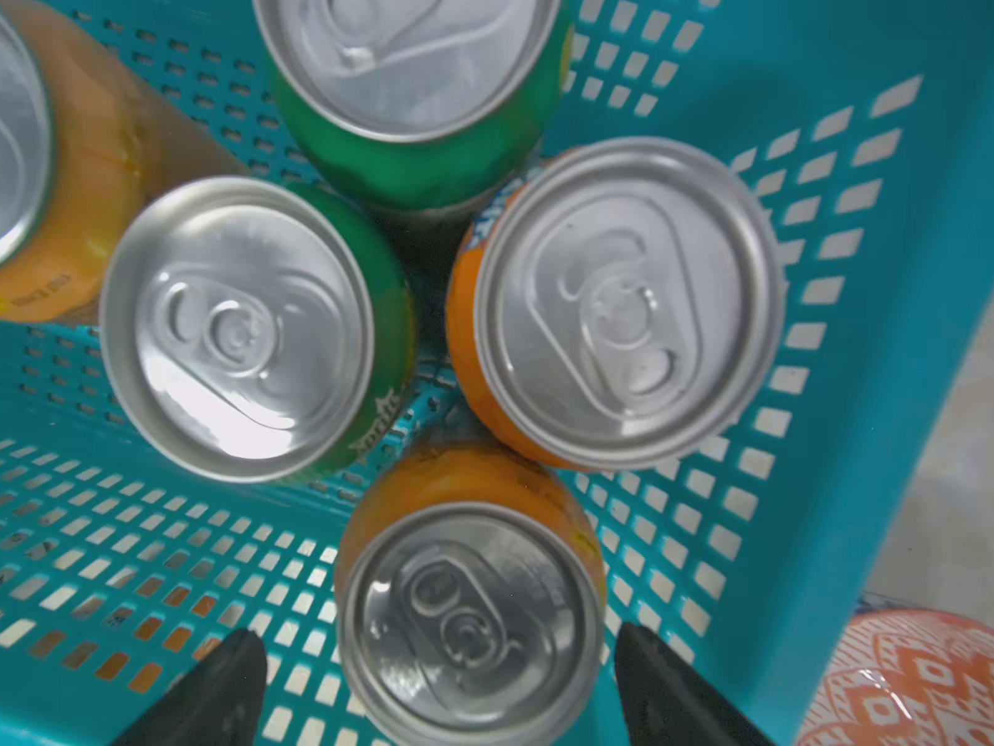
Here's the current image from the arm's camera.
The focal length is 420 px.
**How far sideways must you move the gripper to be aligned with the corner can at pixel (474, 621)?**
right 0.2 in

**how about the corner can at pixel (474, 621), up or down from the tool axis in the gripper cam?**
up

